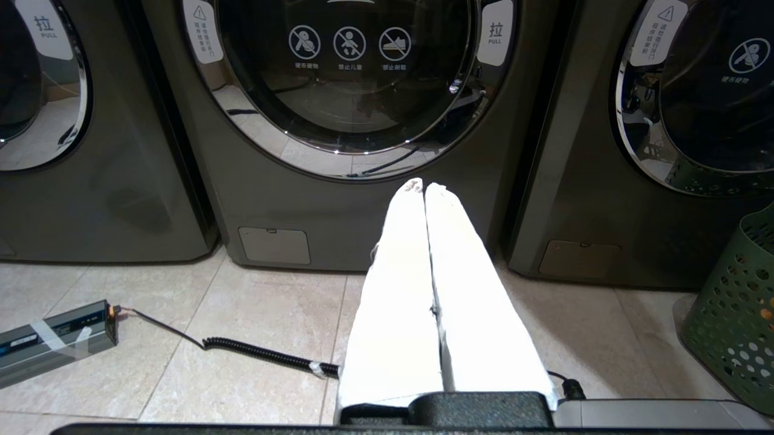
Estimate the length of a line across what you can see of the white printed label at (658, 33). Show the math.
Real span ≈ 5.4 cm
Edge pixels: (641, 26), (672, 40)
Span in pixels = √((672 − 641)² + (40 − 26)²) = 34 px
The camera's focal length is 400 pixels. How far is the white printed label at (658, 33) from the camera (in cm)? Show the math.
Depth = focal length × real span / span in pixels = 400 × 5.4 / 34 = 63.5 cm
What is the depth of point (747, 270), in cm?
67.6
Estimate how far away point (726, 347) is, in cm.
75.4
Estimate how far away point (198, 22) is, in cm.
63.1
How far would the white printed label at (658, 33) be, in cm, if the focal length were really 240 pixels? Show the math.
Depth = focal length × real span / span in pixels = 240 × 5.4 / 34 = 38.1 cm
